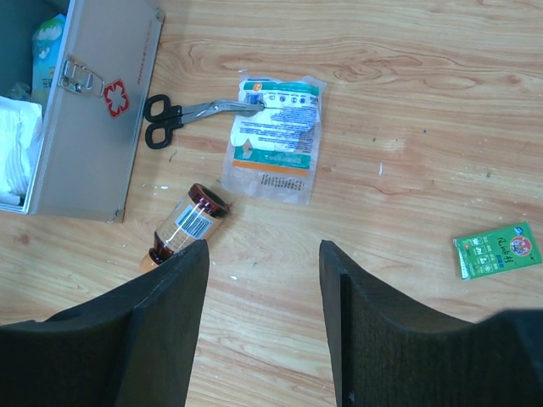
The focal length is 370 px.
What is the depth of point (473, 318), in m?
0.306
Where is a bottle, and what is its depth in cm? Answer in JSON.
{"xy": [199, 214], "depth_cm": 33.8}
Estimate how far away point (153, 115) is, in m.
0.409
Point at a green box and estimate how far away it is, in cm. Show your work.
Position in the image: (499, 250)
Opposite edges: (459, 260), (535, 242)
Size in pixels = √((535 - 459)² + (260 - 242)²) = 78 px
Real size ≈ 5.9 cm
Depth = focal length · real size / size in pixels = 370 · 5.9 / 78 = 28.0 cm
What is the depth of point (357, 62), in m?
0.360
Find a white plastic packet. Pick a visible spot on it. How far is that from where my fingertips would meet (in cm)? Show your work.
Where the fingertips would meet: pixel (262, 249), depth ≈ 14.9 cm
White plastic packet: pixel (274, 143), depth ≈ 36.6 cm
Ahead = object depth - fingertip depth = 36.6 - 14.9 = 21.7 cm
Right of the fingertips ≈ 0.3 cm
Down from the fingertips ≈ -7.7 cm
Straight-line distance = √(ahead² + right² + down²) = √(21.7² + 0.3² + (-7.7)²) = 23.0 cm
